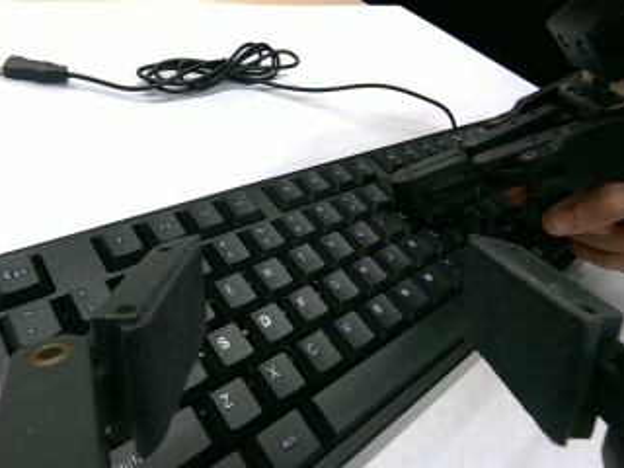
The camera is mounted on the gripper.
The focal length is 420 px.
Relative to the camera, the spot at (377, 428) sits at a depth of 153 mm.
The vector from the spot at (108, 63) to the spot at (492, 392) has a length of 319 mm.
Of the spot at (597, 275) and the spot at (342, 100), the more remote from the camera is the spot at (342, 100).
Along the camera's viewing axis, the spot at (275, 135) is 294 mm out.
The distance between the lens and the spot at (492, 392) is 196 mm.
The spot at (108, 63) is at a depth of 300 mm.
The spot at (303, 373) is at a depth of 159 mm.
